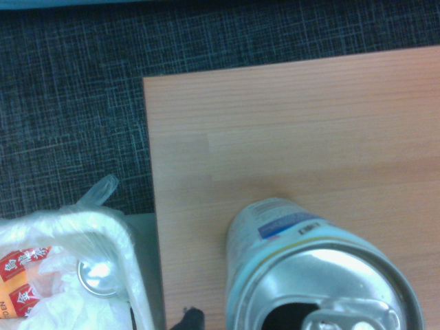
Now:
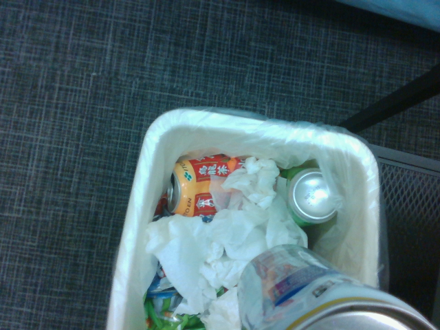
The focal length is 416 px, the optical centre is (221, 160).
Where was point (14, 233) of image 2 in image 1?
out of view
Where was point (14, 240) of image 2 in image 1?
out of view
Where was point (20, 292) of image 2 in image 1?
out of view
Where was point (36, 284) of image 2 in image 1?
out of view
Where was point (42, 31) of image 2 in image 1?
out of view
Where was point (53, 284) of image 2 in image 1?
out of view
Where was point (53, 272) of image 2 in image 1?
out of view
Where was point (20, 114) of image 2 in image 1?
out of view
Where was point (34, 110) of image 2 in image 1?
out of view
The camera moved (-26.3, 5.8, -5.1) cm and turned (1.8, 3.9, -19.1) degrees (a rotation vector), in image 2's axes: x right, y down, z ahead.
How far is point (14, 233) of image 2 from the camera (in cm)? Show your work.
In image 1: out of view, so can't triangulate
Depth ≈ 72.1 cm
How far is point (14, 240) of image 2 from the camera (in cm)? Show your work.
In image 1: out of view, so can't triangulate
Depth ≈ 72.0 cm
